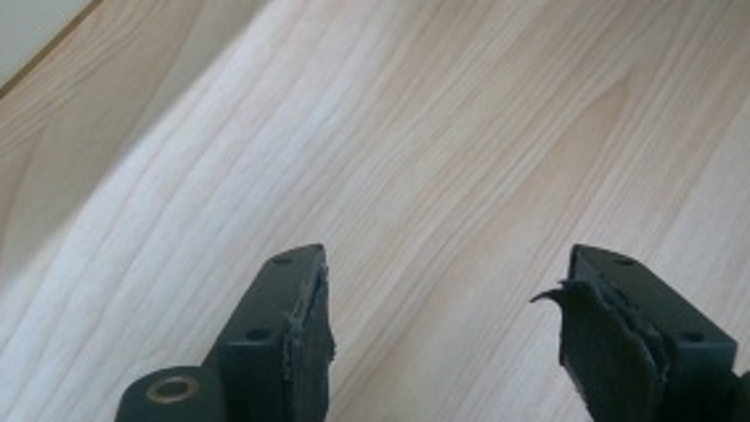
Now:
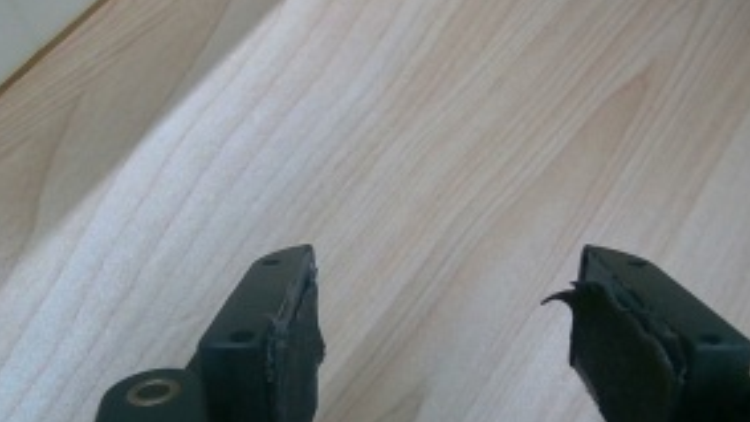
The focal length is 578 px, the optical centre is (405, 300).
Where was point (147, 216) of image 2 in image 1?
[111, 251]
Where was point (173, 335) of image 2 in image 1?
[139, 372]
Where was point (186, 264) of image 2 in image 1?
[151, 298]
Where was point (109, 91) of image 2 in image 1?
[72, 123]
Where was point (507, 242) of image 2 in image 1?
[479, 265]
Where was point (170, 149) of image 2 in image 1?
[134, 181]
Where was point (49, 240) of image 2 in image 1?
[13, 279]
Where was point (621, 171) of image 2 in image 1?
[600, 184]
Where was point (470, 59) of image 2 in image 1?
[441, 73]
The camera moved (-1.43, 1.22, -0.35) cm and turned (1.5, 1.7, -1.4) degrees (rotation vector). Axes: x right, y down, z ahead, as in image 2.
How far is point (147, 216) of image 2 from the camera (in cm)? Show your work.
In image 1: (111, 251)
Lens distortion: small
Without the rotation = (111, 251) rotated by (-1.5, -1.7, 1.4) degrees = (91, 258)
Parallax in x = 91 − 147 = -56 px
Pixels from centre = 91 − 405 = -314 px
Depth = (focal length × move right − pixels from centre × move ahead) / parallax = (578 × (-1.43) − (-314) × (-0.35)) / (-56) = (-826.54 − 109.9) / (-56) = -936.44 / (-56) = 16.7 cm
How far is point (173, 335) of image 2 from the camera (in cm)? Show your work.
In image 1: (139, 372)
Lens distortion: small
Without the rotation = (139, 372) rotated by (-1.5, -1.7, 1.4) degrees = (115, 382)
Parallax in x = 115 − 173 = -58 px
Pixels from centre = 115 − 405 = -290 px
Depth = (focal length × move right − pixels from centre × move ahead) / parallax = (578 × (-1.43) − (-290) × (-0.35)) / (-58) = (-826.54 − 101.5) / (-58) = -928.04 / (-58) = 16.0 cm
